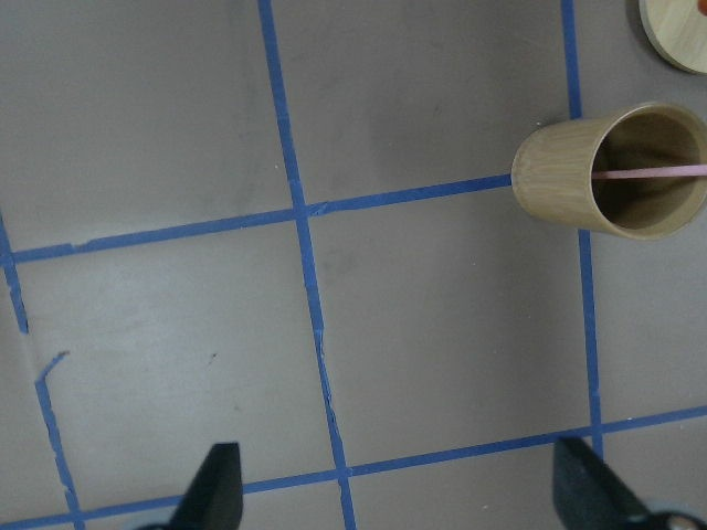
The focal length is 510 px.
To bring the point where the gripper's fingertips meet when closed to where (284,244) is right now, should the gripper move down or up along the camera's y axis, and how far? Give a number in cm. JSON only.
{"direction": "up", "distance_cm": 7.5}

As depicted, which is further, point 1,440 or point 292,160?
point 1,440

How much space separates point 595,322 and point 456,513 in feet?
0.724

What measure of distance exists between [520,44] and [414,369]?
0.286 metres

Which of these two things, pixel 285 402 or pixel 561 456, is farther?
pixel 285 402

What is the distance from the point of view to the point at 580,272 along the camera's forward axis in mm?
450

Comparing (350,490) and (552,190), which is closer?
(552,190)

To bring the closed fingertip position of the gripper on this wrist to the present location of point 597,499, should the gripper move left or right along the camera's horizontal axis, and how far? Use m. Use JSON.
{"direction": "right", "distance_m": 0.044}

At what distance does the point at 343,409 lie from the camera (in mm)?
462

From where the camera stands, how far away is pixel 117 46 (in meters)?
0.400

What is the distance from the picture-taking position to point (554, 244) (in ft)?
1.457

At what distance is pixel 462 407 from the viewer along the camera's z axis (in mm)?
467

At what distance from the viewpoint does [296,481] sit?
0.472 m

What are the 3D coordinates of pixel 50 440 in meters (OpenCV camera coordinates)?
(-0.271, 0.156, 0.454)

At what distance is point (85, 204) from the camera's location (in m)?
0.420

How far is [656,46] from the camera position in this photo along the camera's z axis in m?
0.412

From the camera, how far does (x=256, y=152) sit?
0.419 metres

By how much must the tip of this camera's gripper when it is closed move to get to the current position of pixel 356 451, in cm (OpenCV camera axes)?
(-1.1, 11.2, 31.0)

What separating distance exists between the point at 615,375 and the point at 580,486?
1.277 ft

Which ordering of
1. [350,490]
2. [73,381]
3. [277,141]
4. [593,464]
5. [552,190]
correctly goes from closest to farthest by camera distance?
1. [593,464]
2. [552,190]
3. [277,141]
4. [73,381]
5. [350,490]

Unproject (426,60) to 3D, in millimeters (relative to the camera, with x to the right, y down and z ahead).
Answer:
(57, -165, 412)

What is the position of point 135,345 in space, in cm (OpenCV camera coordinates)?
(-19.0, 6.9, 44.3)

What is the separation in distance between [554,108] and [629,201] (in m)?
0.101

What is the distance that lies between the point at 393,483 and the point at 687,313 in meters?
0.308

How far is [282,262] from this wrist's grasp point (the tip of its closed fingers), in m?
0.292

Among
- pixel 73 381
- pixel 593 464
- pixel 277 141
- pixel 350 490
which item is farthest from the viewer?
pixel 350 490

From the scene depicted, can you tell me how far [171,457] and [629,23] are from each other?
21.18 inches
